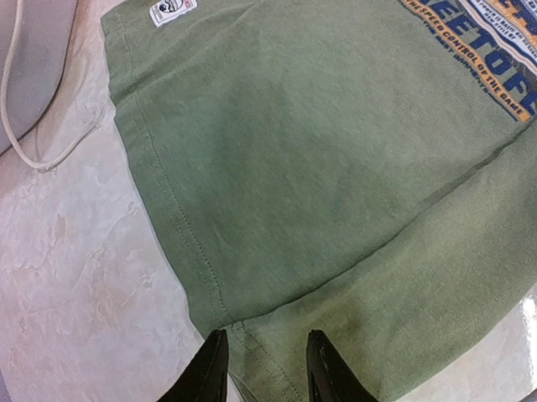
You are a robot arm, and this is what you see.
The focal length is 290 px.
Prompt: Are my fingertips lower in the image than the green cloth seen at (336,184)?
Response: Yes.

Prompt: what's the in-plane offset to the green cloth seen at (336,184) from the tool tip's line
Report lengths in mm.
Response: The offset is 38 millimeters to the right and 28 millimeters up.

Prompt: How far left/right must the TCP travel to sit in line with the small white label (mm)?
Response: About 95 millimeters to the left, I think.

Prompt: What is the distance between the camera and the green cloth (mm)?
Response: Around 154 millimeters.

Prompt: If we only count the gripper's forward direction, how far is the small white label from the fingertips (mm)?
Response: It's 206 millimeters.

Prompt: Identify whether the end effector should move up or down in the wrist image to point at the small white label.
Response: Shift up.

